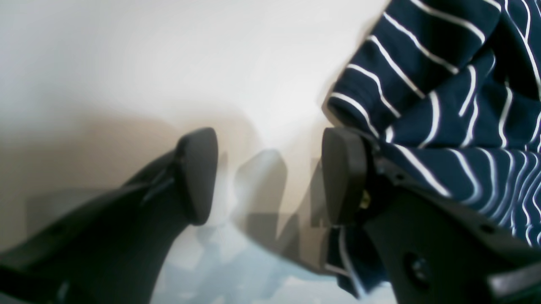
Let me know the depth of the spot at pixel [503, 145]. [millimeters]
184 millimeters
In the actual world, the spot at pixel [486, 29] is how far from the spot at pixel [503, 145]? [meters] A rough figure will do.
0.09 meters
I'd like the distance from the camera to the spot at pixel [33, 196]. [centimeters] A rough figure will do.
13 centimeters
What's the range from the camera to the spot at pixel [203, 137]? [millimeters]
100 millimeters
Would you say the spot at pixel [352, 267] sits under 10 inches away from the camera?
Yes
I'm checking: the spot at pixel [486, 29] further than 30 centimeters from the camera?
No
